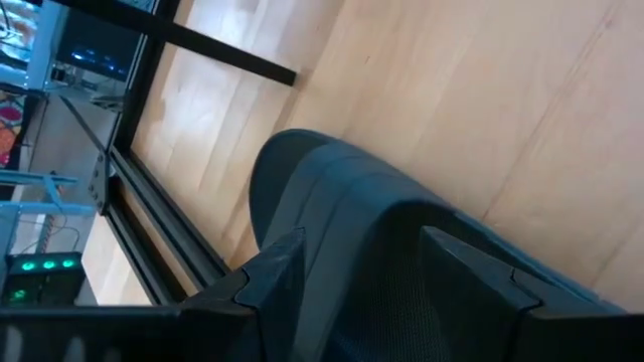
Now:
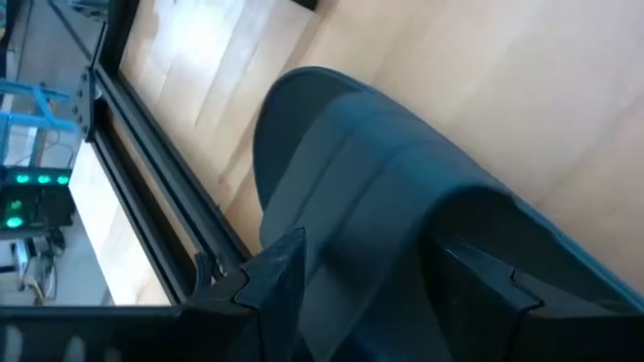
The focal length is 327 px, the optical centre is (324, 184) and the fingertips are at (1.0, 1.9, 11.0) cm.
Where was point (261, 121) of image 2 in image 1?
[254, 176]
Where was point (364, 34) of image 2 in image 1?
[333, 101]
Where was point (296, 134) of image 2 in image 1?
[282, 182]
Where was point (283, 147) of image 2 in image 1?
[273, 196]
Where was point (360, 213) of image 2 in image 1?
[330, 233]
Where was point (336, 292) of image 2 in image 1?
[315, 300]
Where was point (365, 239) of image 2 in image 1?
[336, 251]
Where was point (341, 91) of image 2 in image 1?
[316, 144]
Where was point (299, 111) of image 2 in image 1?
[284, 165]
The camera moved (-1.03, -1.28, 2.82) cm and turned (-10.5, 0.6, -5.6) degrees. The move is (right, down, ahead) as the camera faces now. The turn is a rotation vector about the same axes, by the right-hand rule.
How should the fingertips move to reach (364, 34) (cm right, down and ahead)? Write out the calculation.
In image 1: (333, 101)
Lens distortion: small
With the camera's turn undone = (333, 101) rotated by (10.5, -0.6, 5.6) degrees = (342, 35)
Disparity in x = 342 - 364 = -22 px
Pixels from centre = 342 - 324 = 18 px
Depth = (focal length · move right - pixels from centre · move ahead) / disparity = (327 · (-1.03) - 18 · 2.82) / (-22) = (-336.81 - 50.76) / (-22) = -387.57 / (-22) = 17.6 cm
Right of the camera = (x - centre x) · depth / focal length = (364 - 324) · 17.6 / 327 = 2.2 cm
Down from the camera = (y - centre y) · depth / focal length = (34 - 184) · 17.6 / 327 = -8.1 cm
Offset = (right, down, depth) - fingertips = (2.2, -8.1, 17.6) - (1.0, 1.9, 11.0) = (1.2, -10.0, 6.6) cm
Between the fingers? no
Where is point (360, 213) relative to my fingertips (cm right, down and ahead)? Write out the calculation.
In image 1: (330, 233)
Lens distortion: small
With the camera's turn undone = (330, 233) rotated by (10.5, -0.6, 5.6) degrees = (325, 173)
Disparity in y = 173 - 213 = -40 px
Pixels from centre = 173 - 184 = -11 px
Depth = (focal length · move down - pixels from centre · move ahead) / disparity = (327 · (-1.28) - (-11) · 2.82) / (-40) = (-418.56 - (-31.02)) / (-40) = -387.54 / (-40) = 9.7 cm
Right of the camera = (x - centre x) · depth / focal length = (360 - 324) · 9.7 / 327 = 1.1 cm
Down from the camera = (y - centre y) · depth / focal length = (213 - 184) · 9.7 / 327 = 0.9 cm
Offset = (right, down, depth) - fingertips = (1.1, 0.9, 9.7) - (1.0, 1.9, 11.0) = (0.1, -1.0, -1.3) cm
Between the fingers? maybe
